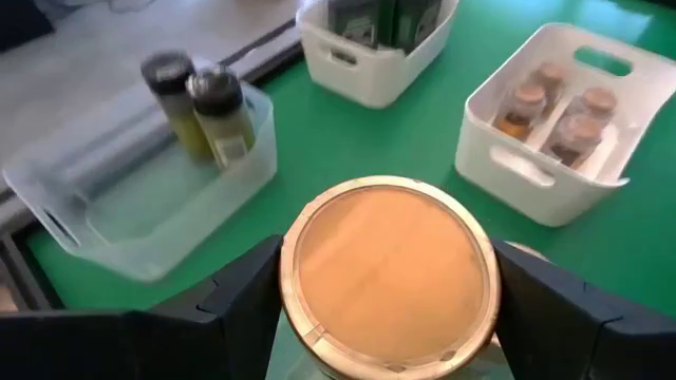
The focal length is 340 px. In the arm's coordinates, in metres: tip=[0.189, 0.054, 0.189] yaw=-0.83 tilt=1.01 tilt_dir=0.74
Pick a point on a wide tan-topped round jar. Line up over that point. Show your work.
Wide tan-topped round jar: pixel (386, 265)
Spot straight below the gripper: (372, 253)
Offset right in the picture: about 0.002 m
Offset up in the picture: about -0.011 m
Picture right, in the arm's axes = (cos(yaw), sin(yaw)) = (cos(-0.83), sin(-0.83)) = (0.675, -0.738)
Picture up, in the arm's axes = (-sin(yaw), cos(yaw)) = (0.738, 0.675)
Move = offset right * picture right + offset up * picture up = 0.002 * (0.675, -0.738) + (-0.011) * (0.738, 0.675) = (-0.007, -0.009) m
Goal = tip + move = (0.189, 0.054) + (-0.007, -0.009) = (0.182, 0.045) m
Length of the move = sqrt((-0.007)^2 + (-0.009)^2) = 0.011 m
Lined up to begin with (within 0.02 m)? 0.011 < 0.02, so yes
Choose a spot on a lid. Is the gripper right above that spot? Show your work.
Lid: pixel (287, 290)
Spot straight below the gripper: (372, 253)
Offset right in the picture: about -0.023 m
Offset up in the picture: about -0.019 m
Picture right, in the arm's axes = (cos(yaw), sin(yaw)) = (cos(-0.83), sin(-0.83)) = (0.675, -0.738)
Picture up, in the arm's axes = (-sin(yaw), cos(yaw)) = (0.738, 0.675)
Move = offset right * picture right + offset up * picture up = -0.023 * (0.675, -0.738) + (-0.019) * (0.738, 0.675) = (-0.030, 0.004) m
Goal = tip + move = (0.189, 0.054) + (-0.030, 0.004) = (0.159, 0.058) m
Length of the move = sqrt((-0.030)^2 + 0.004^2) = 0.030 m
Lined up (within 0.02 m)? 0.030 >= 0.02, so no
